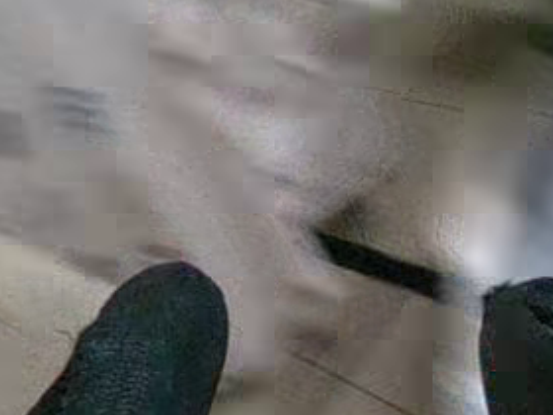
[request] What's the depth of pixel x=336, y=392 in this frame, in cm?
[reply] Close to 104.4 cm.
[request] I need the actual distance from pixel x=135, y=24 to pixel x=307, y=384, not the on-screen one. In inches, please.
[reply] The distance is about 23.2 in.
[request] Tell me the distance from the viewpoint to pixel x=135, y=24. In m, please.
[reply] Estimated at 0.651 m.
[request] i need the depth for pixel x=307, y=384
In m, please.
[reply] Depth: 1.067 m.
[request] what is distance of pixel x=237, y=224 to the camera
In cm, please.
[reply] Depth: 81.6 cm.
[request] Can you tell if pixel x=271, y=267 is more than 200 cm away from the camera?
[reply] No.
